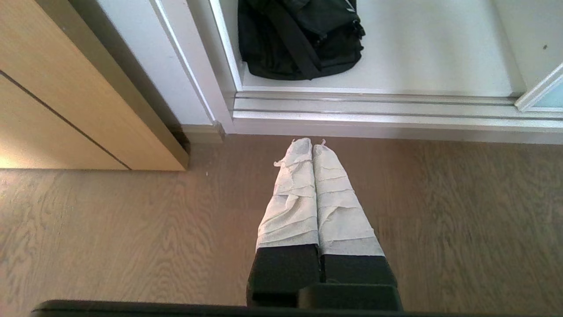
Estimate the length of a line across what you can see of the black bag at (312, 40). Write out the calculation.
Physical size: about 34.8 cm
Opposite edges: (238, 40), (361, 40)
Size in pixels = 361 - 238 = 123 px
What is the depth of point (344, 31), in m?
0.784
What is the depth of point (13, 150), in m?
0.676
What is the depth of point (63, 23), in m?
0.360
